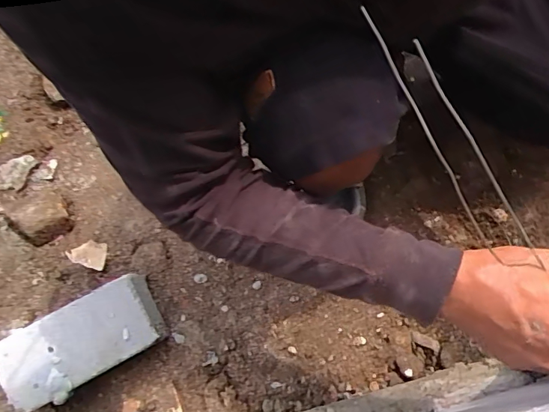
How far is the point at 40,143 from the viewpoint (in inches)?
31.18

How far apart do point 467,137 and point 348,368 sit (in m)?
0.372

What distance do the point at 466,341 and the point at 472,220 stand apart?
0.165 m

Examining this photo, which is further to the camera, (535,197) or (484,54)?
(535,197)

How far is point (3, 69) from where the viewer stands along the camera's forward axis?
83.9 centimetres

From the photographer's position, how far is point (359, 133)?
0.304 m

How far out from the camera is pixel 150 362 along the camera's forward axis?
61.6 centimetres

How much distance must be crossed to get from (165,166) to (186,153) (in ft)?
0.063

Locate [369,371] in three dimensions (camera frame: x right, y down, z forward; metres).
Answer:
(0.120, 0.210, 0.569)

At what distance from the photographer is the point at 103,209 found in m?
0.728

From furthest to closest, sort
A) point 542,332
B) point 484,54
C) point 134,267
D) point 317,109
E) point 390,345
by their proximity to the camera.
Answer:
point 134,267 > point 390,345 > point 484,54 > point 317,109 > point 542,332

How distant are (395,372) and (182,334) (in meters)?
0.288

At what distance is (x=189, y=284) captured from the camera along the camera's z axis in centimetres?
66.6

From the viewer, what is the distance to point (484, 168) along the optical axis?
2.122ft

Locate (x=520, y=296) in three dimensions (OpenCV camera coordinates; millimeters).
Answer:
(151, 55, 272)

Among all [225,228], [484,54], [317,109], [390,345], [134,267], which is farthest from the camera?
[134,267]

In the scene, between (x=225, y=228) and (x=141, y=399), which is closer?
(x=225, y=228)

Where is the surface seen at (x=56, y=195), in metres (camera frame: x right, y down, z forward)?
(-0.346, -0.017, 0.740)

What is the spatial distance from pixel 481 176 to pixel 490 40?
0.717 ft

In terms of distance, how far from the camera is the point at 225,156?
340 mm

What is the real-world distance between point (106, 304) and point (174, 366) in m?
0.121

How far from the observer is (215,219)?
0.340m
